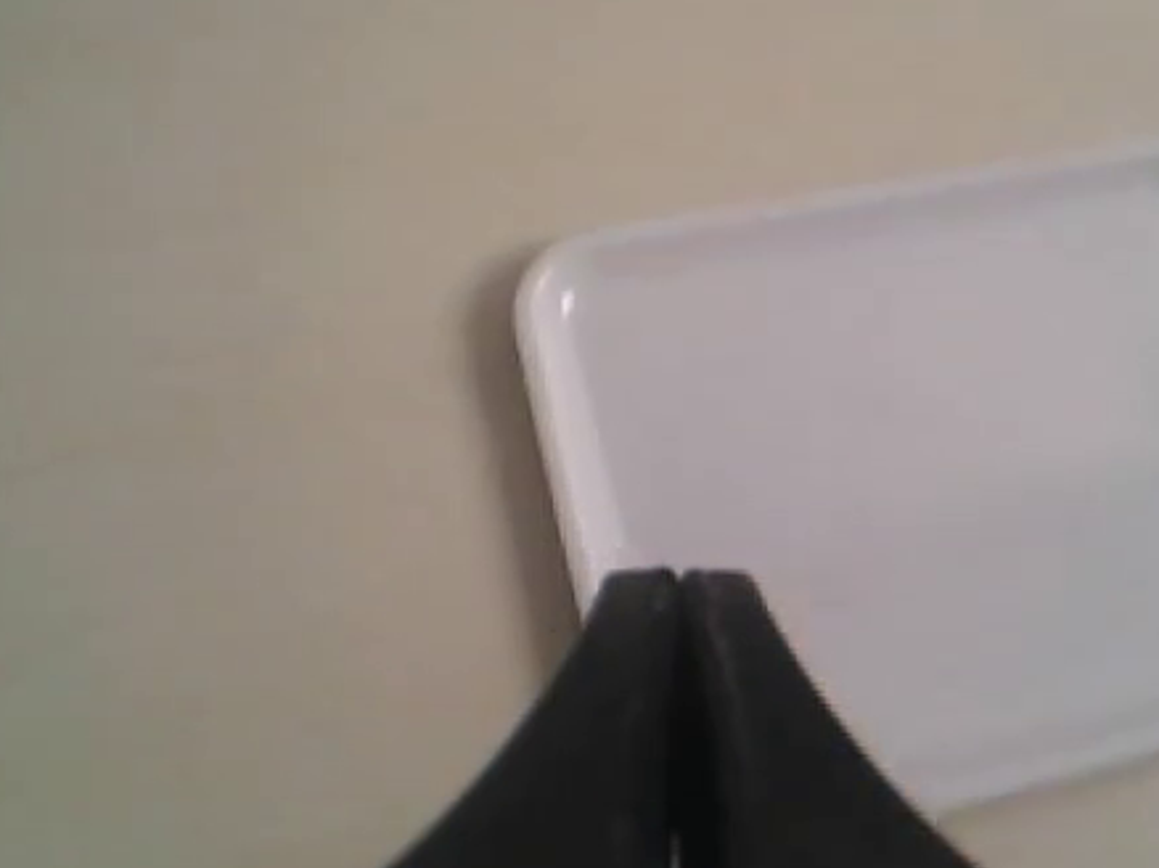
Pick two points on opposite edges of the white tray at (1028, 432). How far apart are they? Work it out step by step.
True span ≈ 18.8 cm
Edge pixels: (920, 182), (1055, 776)
Span in pixels = √((1055 − 920)² + (776 − 182)²) = 609 px
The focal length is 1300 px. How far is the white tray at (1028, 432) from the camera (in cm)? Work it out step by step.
Distance from the camera = focal length × true span / span in pixels = 1300 × 18.8 / 609 = 40.1 cm
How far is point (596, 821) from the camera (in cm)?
7.5
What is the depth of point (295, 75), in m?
0.435
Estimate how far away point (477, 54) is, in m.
0.448
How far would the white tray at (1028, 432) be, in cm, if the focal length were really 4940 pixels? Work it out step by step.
Distance from the camera = focal length × true span / span in pixels = 4940 × 18.8 / 609 = 152.5 cm
